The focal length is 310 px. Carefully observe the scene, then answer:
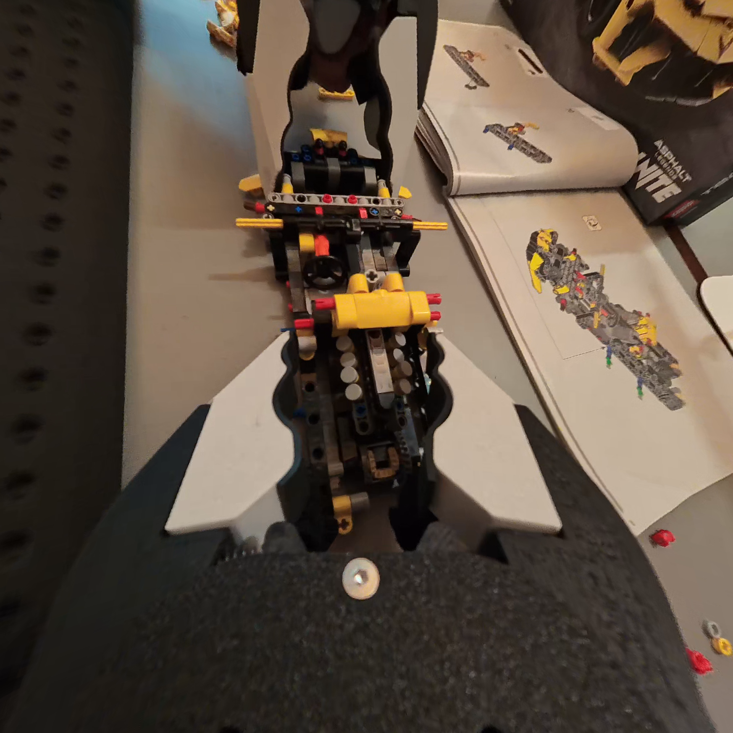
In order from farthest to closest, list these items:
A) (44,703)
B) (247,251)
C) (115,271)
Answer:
1. (247,251)
2. (115,271)
3. (44,703)

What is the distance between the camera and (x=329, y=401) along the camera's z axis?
0.493ft

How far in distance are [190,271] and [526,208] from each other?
269 mm

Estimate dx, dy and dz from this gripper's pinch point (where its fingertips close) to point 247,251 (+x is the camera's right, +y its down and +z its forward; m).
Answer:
(-0.076, -0.060, 0.048)

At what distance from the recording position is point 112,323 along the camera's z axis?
160 millimetres

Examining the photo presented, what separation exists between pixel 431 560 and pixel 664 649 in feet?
0.11

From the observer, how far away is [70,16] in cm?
20.9

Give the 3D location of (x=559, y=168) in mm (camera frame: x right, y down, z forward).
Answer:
(166, -170, 263)

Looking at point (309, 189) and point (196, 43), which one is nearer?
point (309, 189)

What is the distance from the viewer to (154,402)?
158 mm

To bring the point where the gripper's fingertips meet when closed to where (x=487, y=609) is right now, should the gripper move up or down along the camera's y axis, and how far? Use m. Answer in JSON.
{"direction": "down", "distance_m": 0.052}

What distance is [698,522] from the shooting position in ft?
0.65

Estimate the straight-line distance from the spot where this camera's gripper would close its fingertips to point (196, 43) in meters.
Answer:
0.31

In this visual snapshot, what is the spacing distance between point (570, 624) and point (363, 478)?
11.4cm

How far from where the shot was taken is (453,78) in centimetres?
31.5

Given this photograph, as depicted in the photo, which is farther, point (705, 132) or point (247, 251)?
point (705, 132)

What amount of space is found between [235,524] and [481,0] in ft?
2.05

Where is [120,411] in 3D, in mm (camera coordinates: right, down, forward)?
(-121, 22, 151)

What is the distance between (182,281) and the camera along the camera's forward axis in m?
0.18

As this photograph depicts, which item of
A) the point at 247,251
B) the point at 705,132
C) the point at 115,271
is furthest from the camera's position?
the point at 705,132

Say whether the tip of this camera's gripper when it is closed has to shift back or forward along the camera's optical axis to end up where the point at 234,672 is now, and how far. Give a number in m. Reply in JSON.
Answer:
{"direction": "back", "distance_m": 0.112}

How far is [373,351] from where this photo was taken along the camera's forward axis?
141 mm

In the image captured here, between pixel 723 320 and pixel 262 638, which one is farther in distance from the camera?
pixel 723 320

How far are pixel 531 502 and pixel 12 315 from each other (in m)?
0.21

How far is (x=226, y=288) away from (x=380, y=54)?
16.1 centimetres

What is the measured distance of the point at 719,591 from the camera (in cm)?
18.4

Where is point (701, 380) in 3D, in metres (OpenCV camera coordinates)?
(0.260, 0.011, 0.239)
